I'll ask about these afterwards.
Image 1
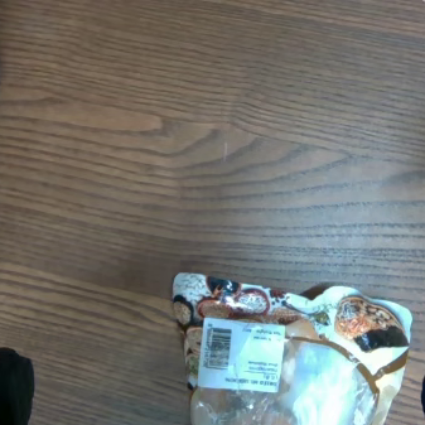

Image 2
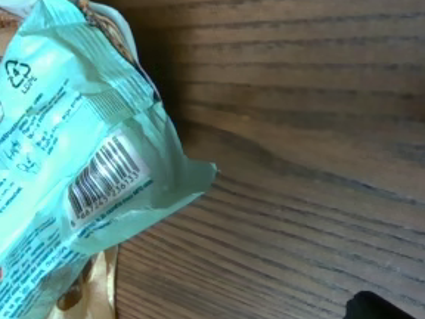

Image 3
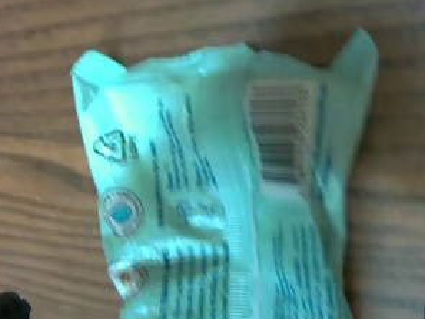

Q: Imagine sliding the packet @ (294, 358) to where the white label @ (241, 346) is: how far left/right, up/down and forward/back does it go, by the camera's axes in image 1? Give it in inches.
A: 1.3 inches left, then 0.3 inches up, then 0.2 inches back
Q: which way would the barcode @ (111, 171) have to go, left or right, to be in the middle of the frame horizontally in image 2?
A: Right
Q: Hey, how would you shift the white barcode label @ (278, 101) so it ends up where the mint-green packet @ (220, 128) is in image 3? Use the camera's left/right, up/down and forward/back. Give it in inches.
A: 0.5 inches left, then 0.3 inches down, then 0.1 inches forward
